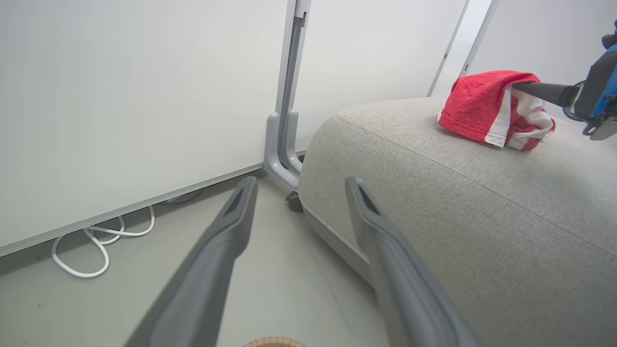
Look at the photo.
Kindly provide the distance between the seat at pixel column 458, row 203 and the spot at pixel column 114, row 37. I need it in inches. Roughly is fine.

22 inches

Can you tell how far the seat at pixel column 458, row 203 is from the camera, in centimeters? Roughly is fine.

The depth is 31 centimeters.

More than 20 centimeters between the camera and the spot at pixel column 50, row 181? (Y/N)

Y

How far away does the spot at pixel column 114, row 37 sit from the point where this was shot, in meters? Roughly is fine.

About 0.36 meters from the camera.

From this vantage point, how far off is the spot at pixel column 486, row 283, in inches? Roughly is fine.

It's about 11 inches away.

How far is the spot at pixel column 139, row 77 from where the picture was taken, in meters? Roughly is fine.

Maybe 0.41 meters.

